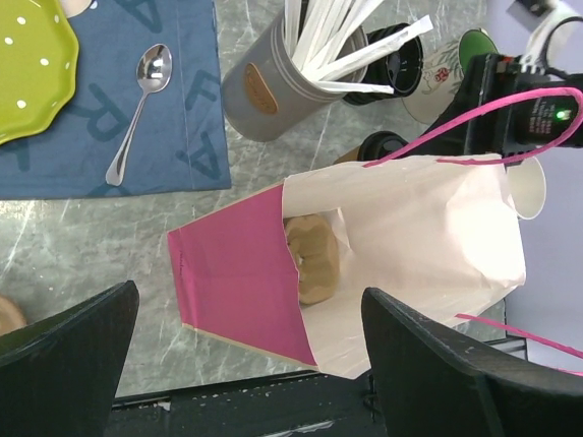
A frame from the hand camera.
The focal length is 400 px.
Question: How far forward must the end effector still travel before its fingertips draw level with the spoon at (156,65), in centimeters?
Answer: 36.4 centimeters

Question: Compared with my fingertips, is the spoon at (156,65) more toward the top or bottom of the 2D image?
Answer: top

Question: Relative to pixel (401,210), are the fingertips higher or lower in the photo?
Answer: lower

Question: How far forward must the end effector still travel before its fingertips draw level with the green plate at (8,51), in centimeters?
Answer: 30.9 centimeters

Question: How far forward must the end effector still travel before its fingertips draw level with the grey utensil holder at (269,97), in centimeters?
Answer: 30.5 centimeters

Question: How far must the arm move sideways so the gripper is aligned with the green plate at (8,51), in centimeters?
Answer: left 24.9 centimeters

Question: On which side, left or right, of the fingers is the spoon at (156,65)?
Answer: left

